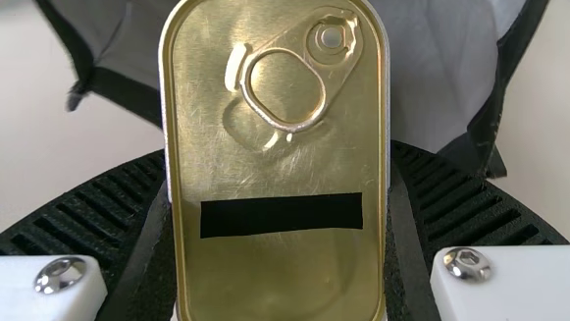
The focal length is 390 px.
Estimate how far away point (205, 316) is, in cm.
9.4
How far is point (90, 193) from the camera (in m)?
0.088
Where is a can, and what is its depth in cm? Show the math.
Pixel: (273, 66)
Endpoints: (168, 171), (387, 169)
Size in pixels = √((387 - 168)² + (171 - 169)²) = 219 px
Physical size ≈ 5.3 cm
Distance = focal length × physical size / size in pixels = 390 × 5.3 / 219 = 9.4 cm
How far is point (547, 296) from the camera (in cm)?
5.7
